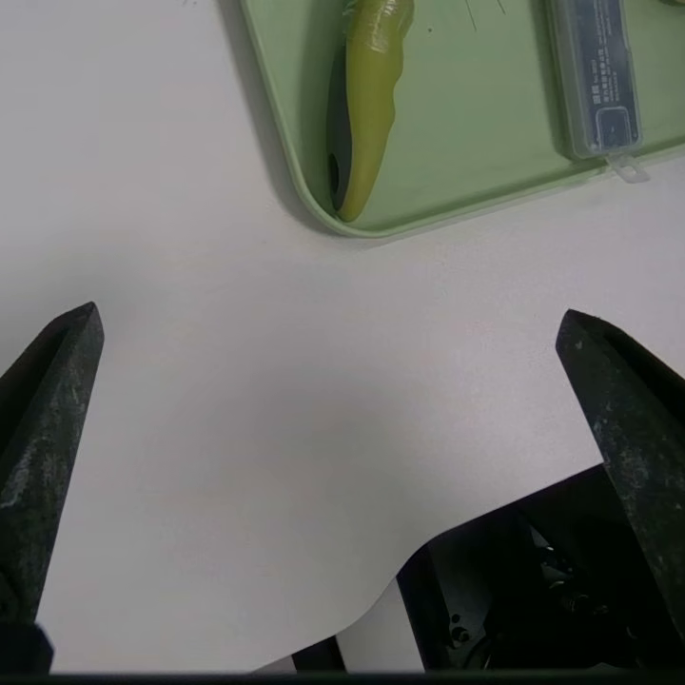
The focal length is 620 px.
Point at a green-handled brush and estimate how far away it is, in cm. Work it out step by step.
Pixel: (368, 68)
Opposite edges: (329, 101), (394, 113)
Size in the image = sqrt((394 - 329)^2 + (113 - 101)^2) = 66 px
Real size: about 2.7 cm
Depth = focal length * real size / size in the image = 620 * 2.7 / 66 = 25.4 cm
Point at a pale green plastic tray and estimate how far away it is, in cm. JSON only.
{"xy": [474, 158], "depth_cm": 29.1}
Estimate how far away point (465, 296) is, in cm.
29.4
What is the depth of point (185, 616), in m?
0.264
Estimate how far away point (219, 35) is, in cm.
26.2
